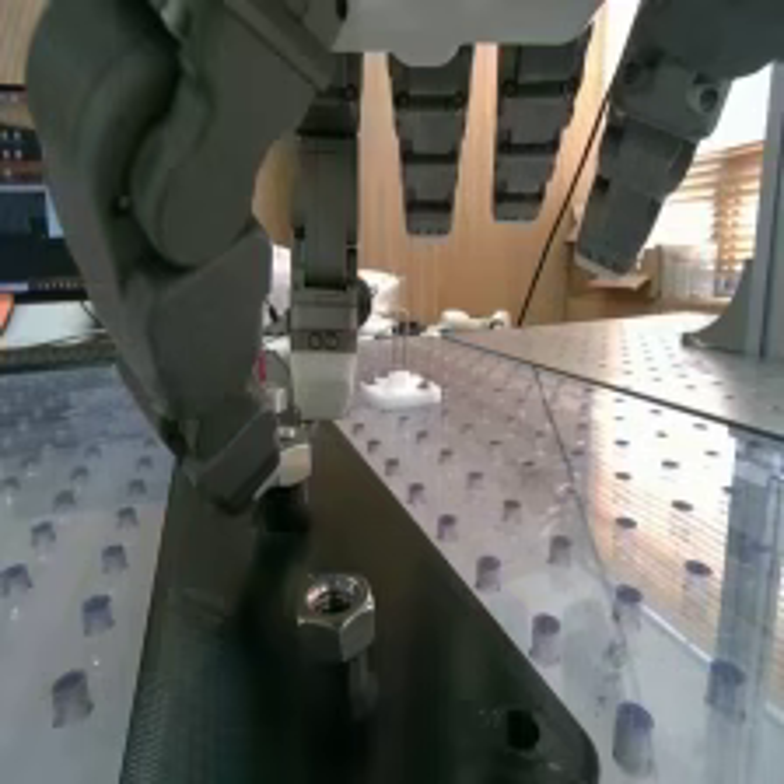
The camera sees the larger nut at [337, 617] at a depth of 77mm.
